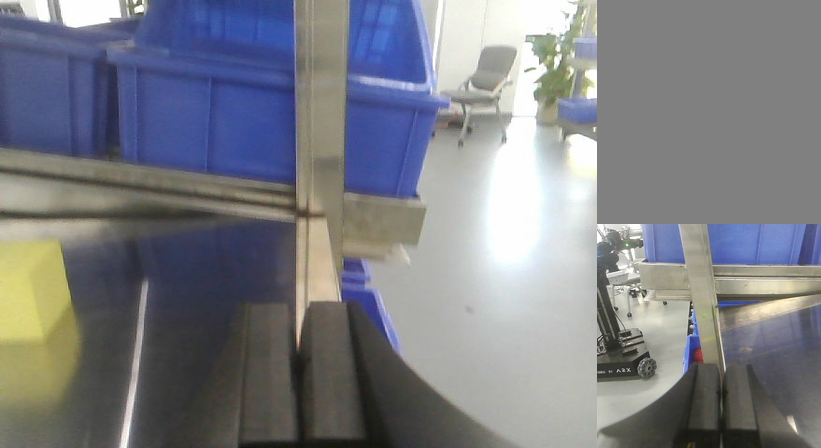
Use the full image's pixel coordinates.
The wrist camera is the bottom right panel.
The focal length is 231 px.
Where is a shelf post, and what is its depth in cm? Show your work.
Location: (704, 304)
Edges: (692, 301), (716, 297)
Size in the image = sqrt((716 - 692)**2 + (301 - 297)**2) = 24 px
Real size ~ 6.0 cm
Distance from the camera = focal length * real size / size in the image = 231 * 6.0 / 24 = 57.8 cm
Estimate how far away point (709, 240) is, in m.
0.552
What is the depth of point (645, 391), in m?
1.595
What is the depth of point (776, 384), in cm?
30.9
